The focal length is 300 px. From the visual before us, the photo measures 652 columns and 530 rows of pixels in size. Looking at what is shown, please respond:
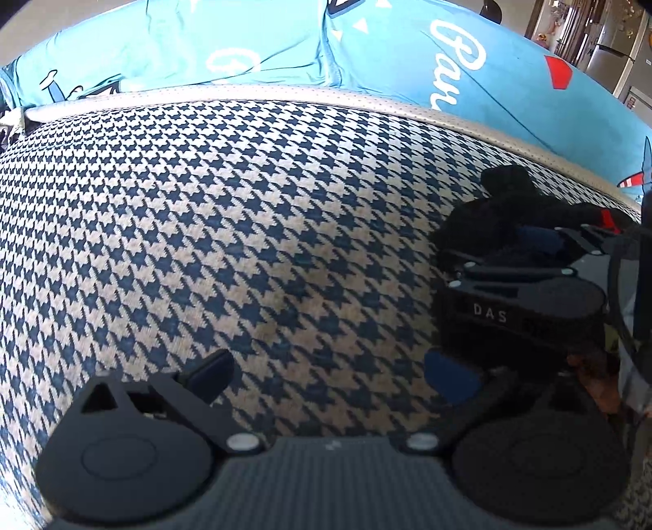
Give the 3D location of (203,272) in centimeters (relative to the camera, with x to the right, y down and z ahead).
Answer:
(-8.9, -0.6, 19.5)

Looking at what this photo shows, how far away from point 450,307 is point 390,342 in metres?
0.043

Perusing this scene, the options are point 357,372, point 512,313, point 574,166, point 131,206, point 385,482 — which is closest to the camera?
point 385,482

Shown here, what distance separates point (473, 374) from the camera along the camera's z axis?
9.8 cm

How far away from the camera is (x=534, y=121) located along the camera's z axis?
32.9 centimetres

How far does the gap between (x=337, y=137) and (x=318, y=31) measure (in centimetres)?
16.8

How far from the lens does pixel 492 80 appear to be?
12.03 inches

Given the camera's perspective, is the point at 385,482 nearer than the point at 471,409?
Yes

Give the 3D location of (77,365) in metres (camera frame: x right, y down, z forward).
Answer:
(-0.169, 0.056, 0.142)

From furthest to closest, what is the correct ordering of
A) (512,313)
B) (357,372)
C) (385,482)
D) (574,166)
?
(574,166), (357,372), (512,313), (385,482)

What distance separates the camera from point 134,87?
310mm

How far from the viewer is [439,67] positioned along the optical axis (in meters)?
0.307

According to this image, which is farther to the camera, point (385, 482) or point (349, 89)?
point (349, 89)

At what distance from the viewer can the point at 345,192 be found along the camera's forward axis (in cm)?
24.7

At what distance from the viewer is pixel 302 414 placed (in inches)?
6.03

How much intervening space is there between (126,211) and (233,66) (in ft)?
0.828

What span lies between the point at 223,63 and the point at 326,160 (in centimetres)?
23.7

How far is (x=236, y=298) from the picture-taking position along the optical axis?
189 mm

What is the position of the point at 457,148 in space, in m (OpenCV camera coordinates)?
(0.145, -0.154, 0.307)

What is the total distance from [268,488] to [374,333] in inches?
5.73

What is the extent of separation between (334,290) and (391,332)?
0.150ft

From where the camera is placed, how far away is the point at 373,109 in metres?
0.331

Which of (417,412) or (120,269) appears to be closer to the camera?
(417,412)
